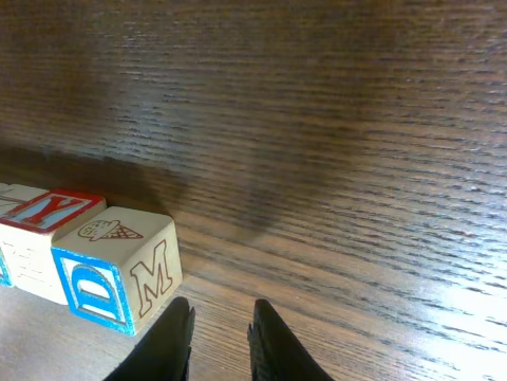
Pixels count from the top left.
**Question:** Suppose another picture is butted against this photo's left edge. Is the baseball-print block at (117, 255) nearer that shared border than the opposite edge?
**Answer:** yes

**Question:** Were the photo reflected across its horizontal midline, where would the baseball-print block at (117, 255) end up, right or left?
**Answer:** left

